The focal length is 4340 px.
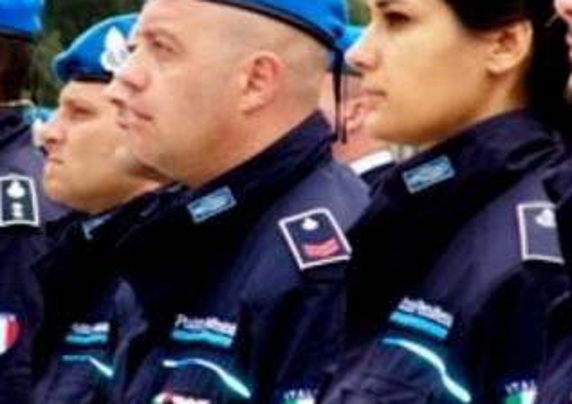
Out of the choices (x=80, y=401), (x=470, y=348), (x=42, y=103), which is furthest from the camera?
(x=42, y=103)

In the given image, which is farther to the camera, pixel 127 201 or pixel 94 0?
pixel 94 0

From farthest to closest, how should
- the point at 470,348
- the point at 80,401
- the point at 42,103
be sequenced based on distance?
the point at 42,103 > the point at 80,401 > the point at 470,348

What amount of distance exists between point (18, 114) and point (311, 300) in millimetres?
3283

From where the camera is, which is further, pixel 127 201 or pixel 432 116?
pixel 127 201

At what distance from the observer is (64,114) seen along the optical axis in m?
11.2

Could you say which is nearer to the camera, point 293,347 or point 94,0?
point 293,347

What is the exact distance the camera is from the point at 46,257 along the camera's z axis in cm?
1038

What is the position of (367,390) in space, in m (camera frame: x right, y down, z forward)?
(0.15, 0.34, 7.91)

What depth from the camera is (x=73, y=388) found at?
10064 mm

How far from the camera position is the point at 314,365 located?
853 cm

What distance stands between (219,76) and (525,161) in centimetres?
114

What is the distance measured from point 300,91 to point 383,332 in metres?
1.23

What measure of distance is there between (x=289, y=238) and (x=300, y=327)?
0.28 metres

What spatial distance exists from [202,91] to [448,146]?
109 centimetres

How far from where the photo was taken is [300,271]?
28.5 feet

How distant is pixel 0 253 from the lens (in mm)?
11207

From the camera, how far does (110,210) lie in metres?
10.8

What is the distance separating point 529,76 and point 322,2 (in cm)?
110

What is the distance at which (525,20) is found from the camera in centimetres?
812

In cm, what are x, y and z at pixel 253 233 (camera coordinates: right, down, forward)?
(-7, 6, 890)

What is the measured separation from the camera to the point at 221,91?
29.6ft

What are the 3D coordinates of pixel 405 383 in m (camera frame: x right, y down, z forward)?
(0.22, 0.33, 7.85)
